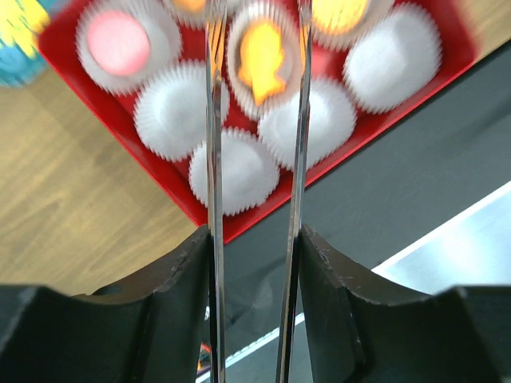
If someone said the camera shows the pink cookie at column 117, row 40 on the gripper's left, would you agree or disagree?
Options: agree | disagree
agree
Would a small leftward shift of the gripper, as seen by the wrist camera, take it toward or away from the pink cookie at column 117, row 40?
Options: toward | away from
toward
